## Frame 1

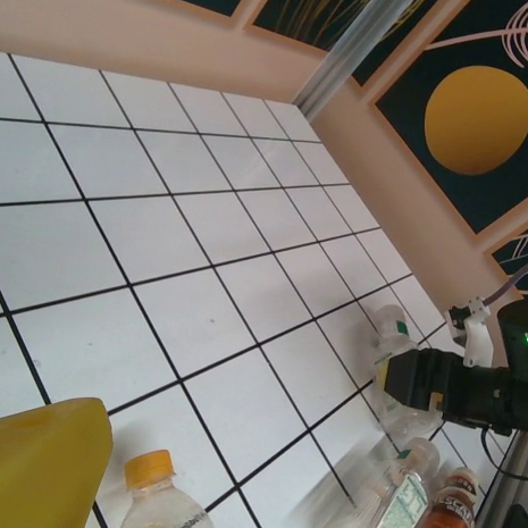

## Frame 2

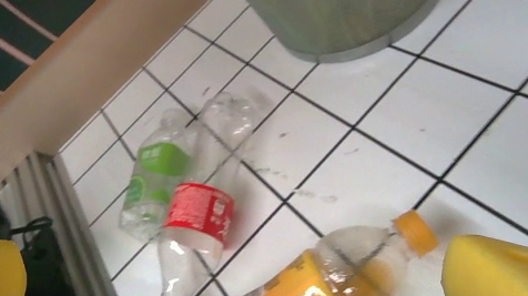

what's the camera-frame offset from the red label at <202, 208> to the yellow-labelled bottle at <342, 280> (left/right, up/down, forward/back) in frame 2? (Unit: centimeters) right 10.0 centimetres; down 2.3 centimetres; back 10.8 centimetres
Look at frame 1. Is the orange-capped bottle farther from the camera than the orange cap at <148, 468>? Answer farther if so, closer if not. farther
